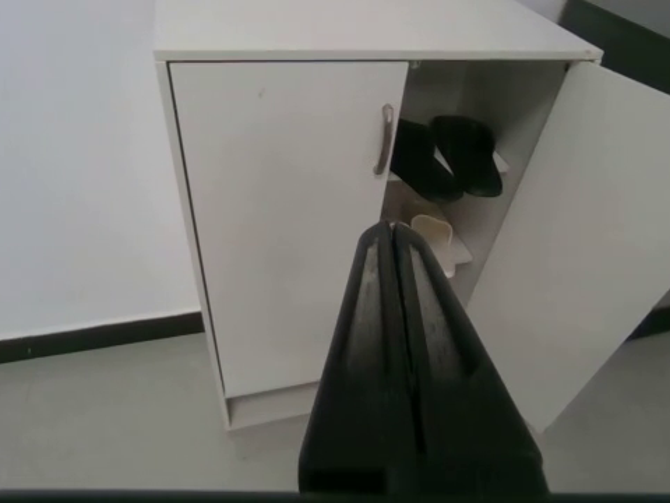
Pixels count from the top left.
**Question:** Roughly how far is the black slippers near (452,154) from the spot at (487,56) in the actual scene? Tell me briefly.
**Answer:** About 188 mm apart.

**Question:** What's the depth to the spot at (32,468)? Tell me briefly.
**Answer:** About 716 mm from the camera.

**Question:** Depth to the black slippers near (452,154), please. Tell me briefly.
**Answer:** The camera is 590 mm from the black slippers near (452,154).

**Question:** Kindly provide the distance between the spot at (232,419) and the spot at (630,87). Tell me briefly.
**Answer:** ~720 mm

